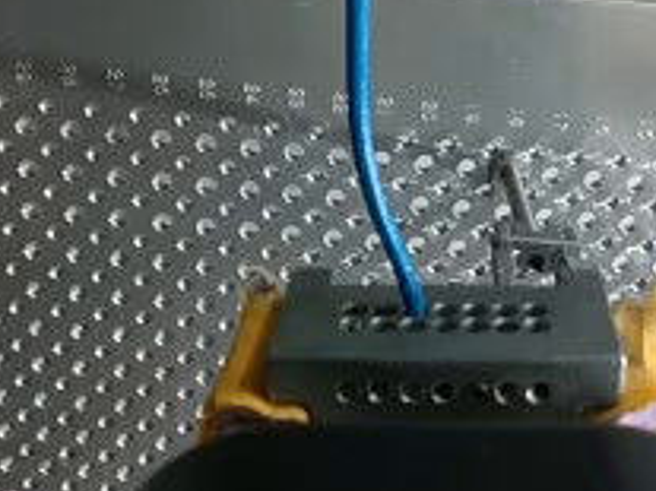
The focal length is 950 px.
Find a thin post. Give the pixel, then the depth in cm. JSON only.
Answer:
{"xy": [514, 194], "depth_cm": 39.0}

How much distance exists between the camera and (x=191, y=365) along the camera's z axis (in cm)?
48.6

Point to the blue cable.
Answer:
[359, 83]

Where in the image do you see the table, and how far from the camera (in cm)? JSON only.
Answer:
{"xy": [11, 274], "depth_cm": 47.8}

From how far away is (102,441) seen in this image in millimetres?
507

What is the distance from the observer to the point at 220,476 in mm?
84

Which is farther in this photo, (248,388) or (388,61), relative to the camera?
(388,61)

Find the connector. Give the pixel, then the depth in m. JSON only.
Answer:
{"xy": [407, 353], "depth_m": 0.115}

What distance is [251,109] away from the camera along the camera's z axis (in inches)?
17.23

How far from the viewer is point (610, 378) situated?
0.11 metres

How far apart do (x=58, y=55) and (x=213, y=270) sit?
0.12 meters

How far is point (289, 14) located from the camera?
422mm

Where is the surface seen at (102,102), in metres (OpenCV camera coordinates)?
(-0.100, -0.064, 0.444)

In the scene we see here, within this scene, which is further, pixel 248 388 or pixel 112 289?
pixel 112 289

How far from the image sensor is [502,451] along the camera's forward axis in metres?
0.08

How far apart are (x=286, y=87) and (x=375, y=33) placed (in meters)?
0.05

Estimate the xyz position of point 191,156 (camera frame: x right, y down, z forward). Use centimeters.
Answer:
(-6.2, -4.1, 44.8)

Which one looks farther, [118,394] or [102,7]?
[118,394]

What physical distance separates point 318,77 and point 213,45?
0.155 feet

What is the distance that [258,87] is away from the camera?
17.09 inches

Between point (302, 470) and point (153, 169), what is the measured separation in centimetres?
38.0
